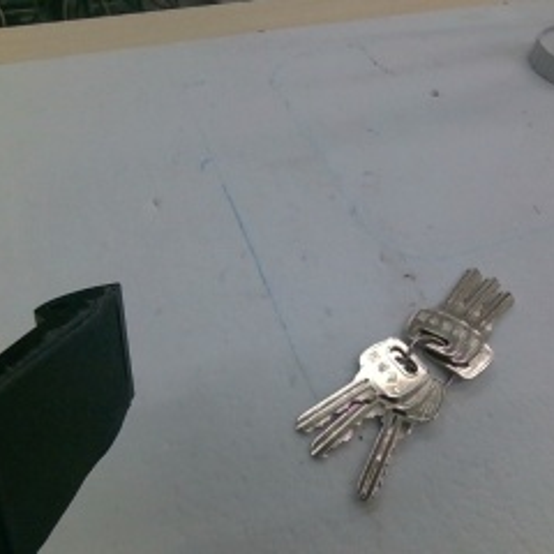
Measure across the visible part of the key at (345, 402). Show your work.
Actual span ≈ 4.9 cm
Endpoints: (305, 431), (409, 358)
Apparent span = √((409 - 305)² + (431 - 358)²) = 127 px
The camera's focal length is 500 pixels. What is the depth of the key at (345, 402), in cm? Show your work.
Depth = focal length × actual span / apparent span = 500 × 4.9 / 127 = 19.3 cm
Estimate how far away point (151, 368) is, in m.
0.185
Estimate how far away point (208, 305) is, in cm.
20.3
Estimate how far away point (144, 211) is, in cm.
22.9
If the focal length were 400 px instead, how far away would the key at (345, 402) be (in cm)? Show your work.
Depth = focal length × actual span / apparent span = 400 × 4.9 / 127 = 15.4 cm
